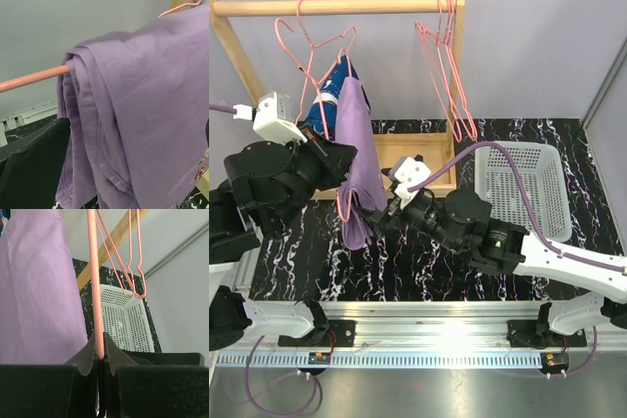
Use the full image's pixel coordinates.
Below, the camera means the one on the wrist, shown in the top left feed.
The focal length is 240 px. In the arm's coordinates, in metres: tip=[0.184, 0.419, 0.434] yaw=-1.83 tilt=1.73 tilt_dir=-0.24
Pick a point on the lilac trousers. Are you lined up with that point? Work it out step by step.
Lilac trousers: at (187, 77)
Spot straight below the gripper: (136, 124)
Error right in the picture ≈ 0.031 m
Error up in the picture ≈ 0.026 m
Picture right, in the arm's axes = (cos(yaw), sin(yaw)) = (cos(-1.83), sin(-1.83)) = (-0.256, -0.967)
Picture up, in the arm's axes = (-sin(yaw), cos(yaw)) = (0.967, -0.256)
Move = error right × picture right + error up × picture up = 0.031 × (-0.256, -0.967) + 0.026 × (0.967, -0.256) = (0.017, -0.037) m
Target = tip + move = (0.184, 0.419) + (0.017, -0.037) = (0.201, 0.382) m
Distance to move = √(0.017² + (-0.037)²) = 0.041 m
Lined up (within 0.02 m)? 0.041 ≥ 0.02, so no
